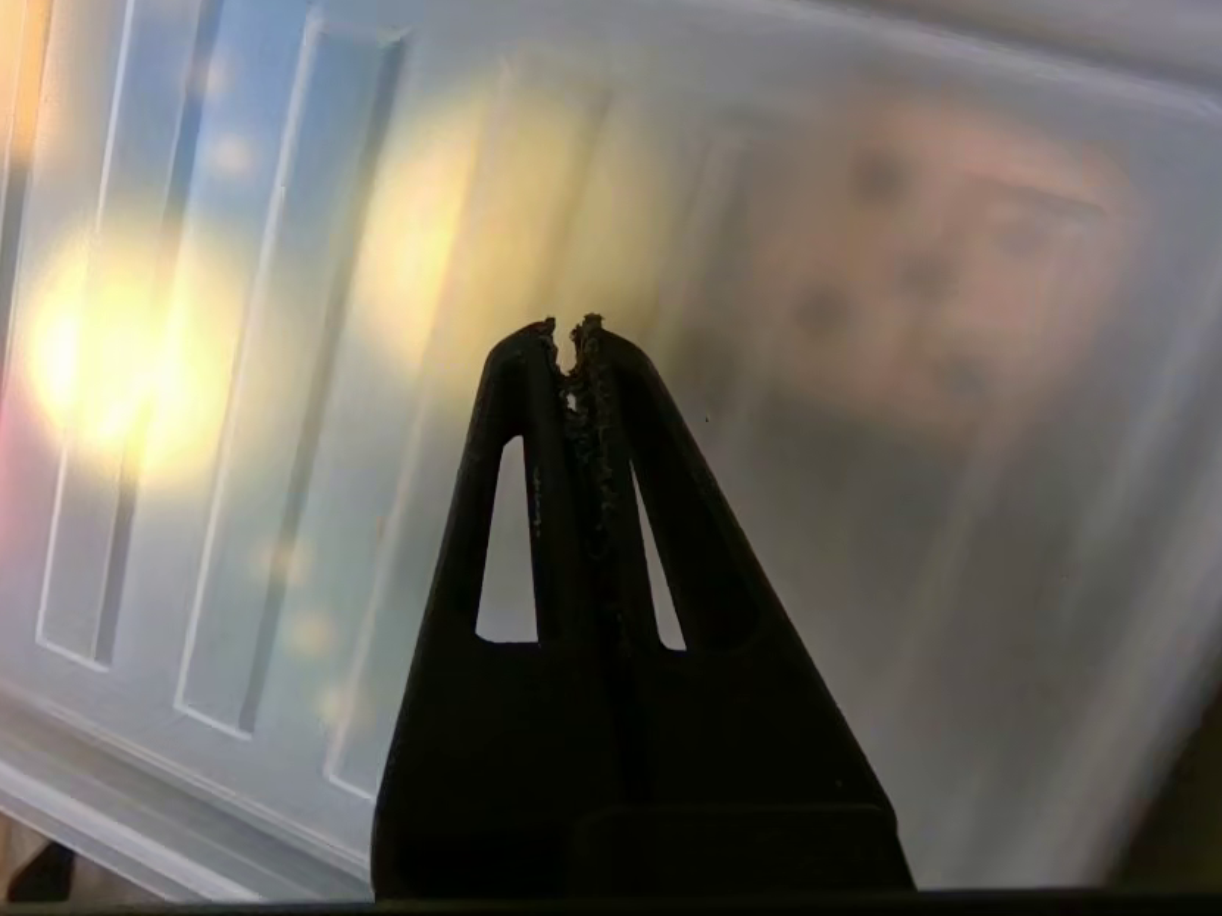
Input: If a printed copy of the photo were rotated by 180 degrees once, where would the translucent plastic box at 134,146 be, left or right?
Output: right
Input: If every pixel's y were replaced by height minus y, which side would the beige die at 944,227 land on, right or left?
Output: right
